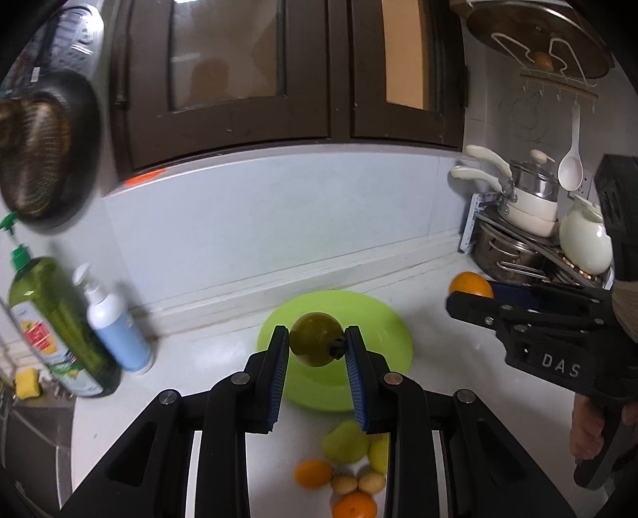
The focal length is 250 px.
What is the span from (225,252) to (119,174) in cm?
22.9

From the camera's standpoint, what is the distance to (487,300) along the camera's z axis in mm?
123

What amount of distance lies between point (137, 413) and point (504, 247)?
73.5cm

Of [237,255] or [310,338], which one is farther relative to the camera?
[237,255]

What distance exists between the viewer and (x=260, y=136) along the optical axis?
0.34m

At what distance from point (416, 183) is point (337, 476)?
1.594ft

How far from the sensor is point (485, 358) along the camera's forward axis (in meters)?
0.31

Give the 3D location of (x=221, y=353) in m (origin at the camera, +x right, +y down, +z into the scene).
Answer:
(-0.145, 0.125, 0.340)

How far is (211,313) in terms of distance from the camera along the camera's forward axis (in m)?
0.38

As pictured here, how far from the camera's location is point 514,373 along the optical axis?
0.884 feet

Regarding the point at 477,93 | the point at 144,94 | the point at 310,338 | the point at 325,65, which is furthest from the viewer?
the point at 477,93

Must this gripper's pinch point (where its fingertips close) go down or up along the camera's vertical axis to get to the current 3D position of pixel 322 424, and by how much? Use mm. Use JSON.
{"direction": "down", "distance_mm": 148}

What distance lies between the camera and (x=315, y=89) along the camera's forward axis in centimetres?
33.2

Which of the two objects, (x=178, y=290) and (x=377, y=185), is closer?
(x=178, y=290)

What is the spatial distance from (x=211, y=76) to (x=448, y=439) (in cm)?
46.3

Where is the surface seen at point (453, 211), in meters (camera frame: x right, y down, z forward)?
(0.335, -0.146, 0.522)

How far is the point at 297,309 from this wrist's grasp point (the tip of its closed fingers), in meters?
0.27

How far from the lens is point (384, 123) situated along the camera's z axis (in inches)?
16.07

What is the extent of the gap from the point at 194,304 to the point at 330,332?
32.8cm

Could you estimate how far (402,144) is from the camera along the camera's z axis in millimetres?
444

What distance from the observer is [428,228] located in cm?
51.3

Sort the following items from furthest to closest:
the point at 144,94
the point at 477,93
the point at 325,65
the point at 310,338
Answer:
the point at 477,93 → the point at 325,65 → the point at 144,94 → the point at 310,338

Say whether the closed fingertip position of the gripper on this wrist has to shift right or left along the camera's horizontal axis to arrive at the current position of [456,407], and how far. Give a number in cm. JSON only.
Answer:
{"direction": "right", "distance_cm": 4.2}

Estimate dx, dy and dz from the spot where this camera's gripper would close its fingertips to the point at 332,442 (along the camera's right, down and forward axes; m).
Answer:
(0.016, 0.132, 0.066)

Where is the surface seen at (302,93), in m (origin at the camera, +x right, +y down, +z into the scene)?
(-0.023, -0.294, 0.329)

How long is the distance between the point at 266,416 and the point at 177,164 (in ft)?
1.22

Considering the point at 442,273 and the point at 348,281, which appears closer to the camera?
the point at 348,281
